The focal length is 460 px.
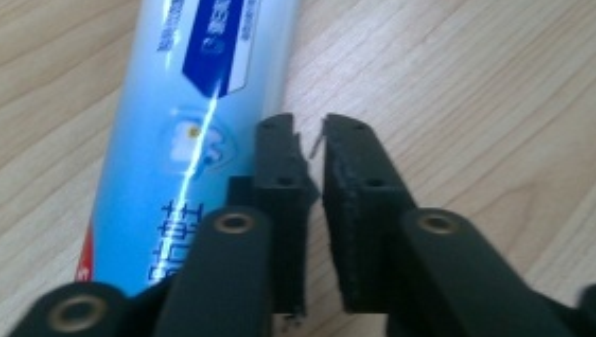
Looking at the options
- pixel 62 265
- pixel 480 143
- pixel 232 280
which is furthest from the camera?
pixel 480 143

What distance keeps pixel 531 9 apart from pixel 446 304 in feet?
0.441

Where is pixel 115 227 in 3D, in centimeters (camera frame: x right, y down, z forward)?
(-3.9, 1.3, 9.7)

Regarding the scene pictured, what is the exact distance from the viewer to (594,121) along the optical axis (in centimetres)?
14.6

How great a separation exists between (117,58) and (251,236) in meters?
0.092

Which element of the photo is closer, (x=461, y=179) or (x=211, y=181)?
(x=211, y=181)

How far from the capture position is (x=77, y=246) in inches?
4.70

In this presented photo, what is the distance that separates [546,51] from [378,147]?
3.66 inches

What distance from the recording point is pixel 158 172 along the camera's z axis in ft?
0.327

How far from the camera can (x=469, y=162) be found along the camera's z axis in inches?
5.44

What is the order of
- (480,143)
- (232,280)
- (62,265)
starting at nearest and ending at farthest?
(232,280) < (62,265) < (480,143)

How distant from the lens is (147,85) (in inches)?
4.18

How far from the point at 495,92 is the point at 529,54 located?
2.0 cm

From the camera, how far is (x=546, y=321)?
0.184 ft

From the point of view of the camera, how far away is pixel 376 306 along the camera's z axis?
83 mm

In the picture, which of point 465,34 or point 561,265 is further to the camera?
point 465,34

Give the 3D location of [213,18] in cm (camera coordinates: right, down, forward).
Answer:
(-2.1, -3.7, 11.1)

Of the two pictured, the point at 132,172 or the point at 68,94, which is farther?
the point at 68,94

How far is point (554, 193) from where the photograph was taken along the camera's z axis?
0.137m

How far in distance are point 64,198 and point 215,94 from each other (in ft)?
0.177

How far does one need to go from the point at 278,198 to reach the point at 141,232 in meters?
0.034

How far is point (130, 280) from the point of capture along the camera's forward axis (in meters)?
0.087

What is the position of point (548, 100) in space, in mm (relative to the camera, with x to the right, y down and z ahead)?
(78, -21, 147)
